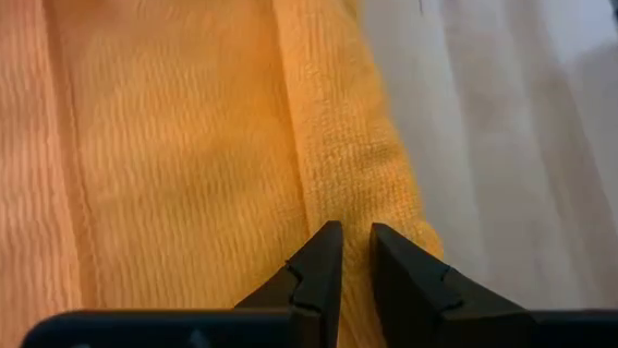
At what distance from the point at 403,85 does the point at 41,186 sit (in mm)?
132

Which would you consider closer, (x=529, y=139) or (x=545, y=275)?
(x=545, y=275)

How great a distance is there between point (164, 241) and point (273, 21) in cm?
9.0

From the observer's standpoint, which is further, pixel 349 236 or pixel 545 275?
pixel 545 275

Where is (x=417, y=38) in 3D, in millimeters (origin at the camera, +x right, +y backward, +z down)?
(51, -163, -63)

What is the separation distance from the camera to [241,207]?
4.36 inches

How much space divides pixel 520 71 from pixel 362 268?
141mm

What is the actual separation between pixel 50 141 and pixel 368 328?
106mm

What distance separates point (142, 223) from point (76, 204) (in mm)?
18

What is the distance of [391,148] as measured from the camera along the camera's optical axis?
0.397 feet

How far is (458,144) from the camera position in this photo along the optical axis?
0.148 meters

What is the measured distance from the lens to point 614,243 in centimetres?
15.5

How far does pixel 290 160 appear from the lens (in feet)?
0.396

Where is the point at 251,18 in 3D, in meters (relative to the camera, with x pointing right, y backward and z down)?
(-0.022, -0.135, -0.059)

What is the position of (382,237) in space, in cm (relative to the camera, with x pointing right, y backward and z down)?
(1.9, -9.2, 1.7)

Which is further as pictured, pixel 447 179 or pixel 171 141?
pixel 447 179

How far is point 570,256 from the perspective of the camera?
0.477 ft

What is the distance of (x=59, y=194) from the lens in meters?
0.099

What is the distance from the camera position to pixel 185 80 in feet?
0.395

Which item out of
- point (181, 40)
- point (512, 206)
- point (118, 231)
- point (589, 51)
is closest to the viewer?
point (118, 231)

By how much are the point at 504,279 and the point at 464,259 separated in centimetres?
1.9

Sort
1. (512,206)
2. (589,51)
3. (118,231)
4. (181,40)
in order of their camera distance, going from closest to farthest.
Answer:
(118,231), (181,40), (512,206), (589,51)

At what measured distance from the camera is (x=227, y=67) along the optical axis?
0.126 metres
